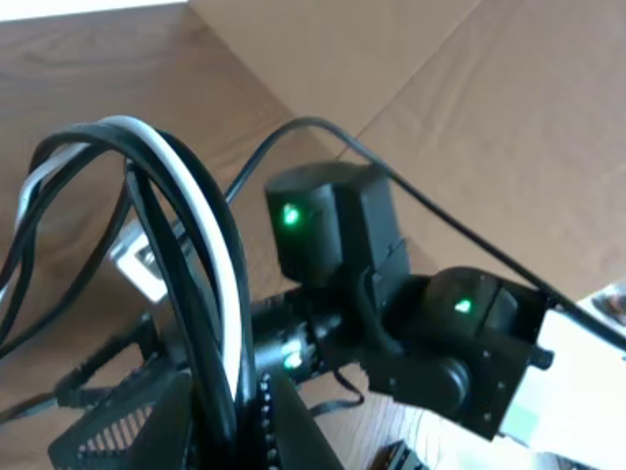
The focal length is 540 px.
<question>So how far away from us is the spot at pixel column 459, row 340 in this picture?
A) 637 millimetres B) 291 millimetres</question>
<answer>B</answer>
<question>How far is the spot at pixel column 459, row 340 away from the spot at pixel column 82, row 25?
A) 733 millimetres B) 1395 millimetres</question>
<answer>A</answer>
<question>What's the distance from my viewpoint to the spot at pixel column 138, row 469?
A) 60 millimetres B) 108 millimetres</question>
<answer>A</answer>
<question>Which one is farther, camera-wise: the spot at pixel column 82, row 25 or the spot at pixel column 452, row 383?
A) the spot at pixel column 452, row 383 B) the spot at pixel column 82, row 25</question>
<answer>B</answer>
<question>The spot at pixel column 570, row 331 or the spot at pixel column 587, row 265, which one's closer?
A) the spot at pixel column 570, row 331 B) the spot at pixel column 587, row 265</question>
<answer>A</answer>
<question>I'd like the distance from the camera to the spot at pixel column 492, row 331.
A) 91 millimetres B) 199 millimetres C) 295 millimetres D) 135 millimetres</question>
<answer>C</answer>
